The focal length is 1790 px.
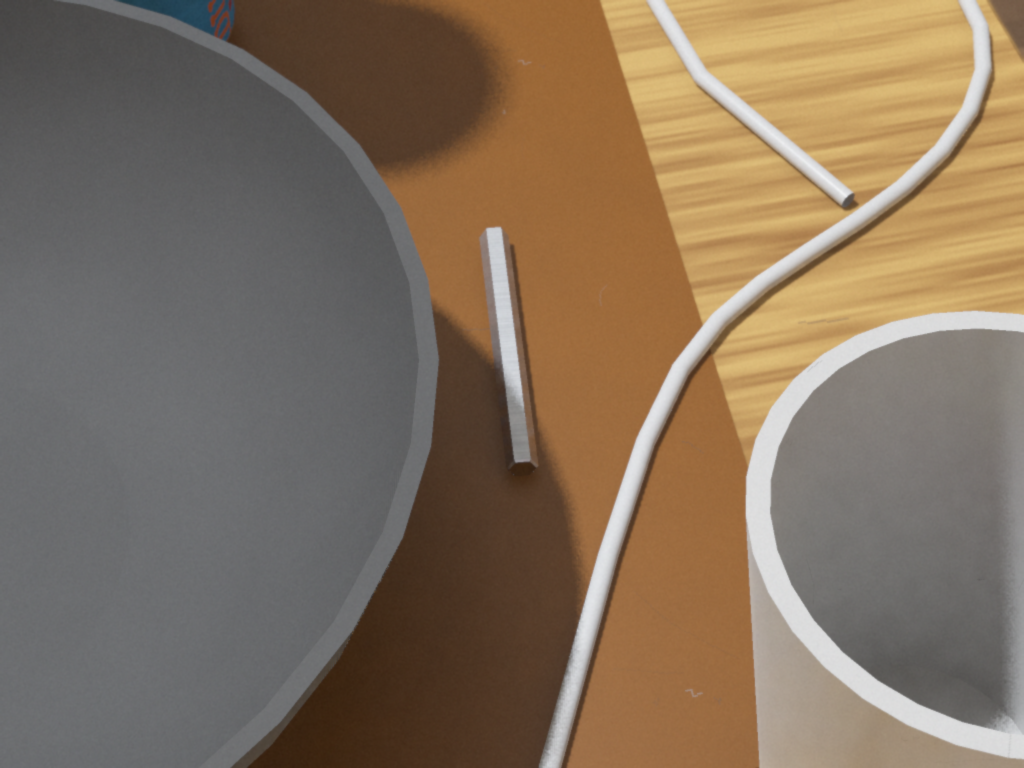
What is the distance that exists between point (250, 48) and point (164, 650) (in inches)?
5.97

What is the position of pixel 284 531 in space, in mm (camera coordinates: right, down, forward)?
(-37, 24, 294)

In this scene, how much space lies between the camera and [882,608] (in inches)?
11.02

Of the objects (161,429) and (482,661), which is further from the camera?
(161,429)

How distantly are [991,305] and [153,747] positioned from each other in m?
0.18

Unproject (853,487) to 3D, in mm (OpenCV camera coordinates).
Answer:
(49, 15, 256)

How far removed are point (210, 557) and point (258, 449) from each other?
21 mm

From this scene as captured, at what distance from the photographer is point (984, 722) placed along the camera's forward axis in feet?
0.93

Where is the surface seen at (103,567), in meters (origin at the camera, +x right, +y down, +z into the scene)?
(-0.069, 0.031, 0.303)

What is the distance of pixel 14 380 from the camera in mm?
328

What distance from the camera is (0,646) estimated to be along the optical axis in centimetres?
29.4

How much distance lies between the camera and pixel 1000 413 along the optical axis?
249 mm

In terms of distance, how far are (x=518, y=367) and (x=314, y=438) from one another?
4.6 centimetres

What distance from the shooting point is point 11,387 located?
32.7 centimetres

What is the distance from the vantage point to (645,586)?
305 mm

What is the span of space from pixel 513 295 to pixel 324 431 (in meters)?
0.06

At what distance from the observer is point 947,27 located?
1.287 feet

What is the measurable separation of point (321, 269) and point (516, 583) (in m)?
0.06

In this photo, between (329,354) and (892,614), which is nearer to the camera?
(892,614)

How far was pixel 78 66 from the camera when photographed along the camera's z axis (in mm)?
328
